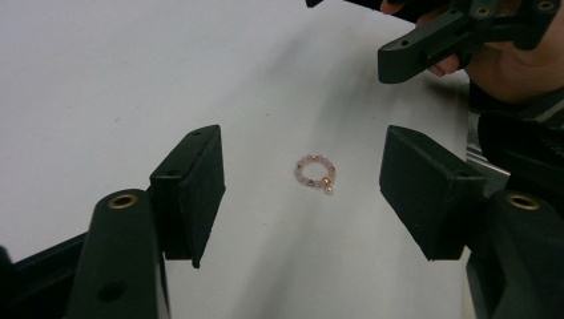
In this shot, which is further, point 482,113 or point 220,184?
point 482,113

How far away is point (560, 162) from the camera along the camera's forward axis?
0.770 feet

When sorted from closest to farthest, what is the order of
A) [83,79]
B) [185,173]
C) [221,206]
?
[185,173] < [221,206] < [83,79]

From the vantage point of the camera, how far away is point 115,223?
0.064 m

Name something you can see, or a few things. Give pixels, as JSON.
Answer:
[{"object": "bead ring", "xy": [315, 172]}]

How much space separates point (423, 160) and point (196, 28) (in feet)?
0.929

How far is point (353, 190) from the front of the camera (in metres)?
0.195

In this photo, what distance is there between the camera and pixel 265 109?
9.20 inches

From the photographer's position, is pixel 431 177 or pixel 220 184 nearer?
pixel 431 177

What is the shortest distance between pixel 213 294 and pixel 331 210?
84 millimetres

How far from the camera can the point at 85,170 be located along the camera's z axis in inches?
7.12

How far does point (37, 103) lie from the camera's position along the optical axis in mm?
210

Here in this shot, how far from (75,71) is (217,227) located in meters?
0.188

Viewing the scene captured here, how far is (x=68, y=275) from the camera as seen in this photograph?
2.59 inches

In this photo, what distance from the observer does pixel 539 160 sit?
238 mm

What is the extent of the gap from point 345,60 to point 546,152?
19.1cm

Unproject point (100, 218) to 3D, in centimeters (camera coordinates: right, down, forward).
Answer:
(-4.2, 1.4, 6.6)

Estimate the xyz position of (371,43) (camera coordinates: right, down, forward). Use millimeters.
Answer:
(99, -129, 317)
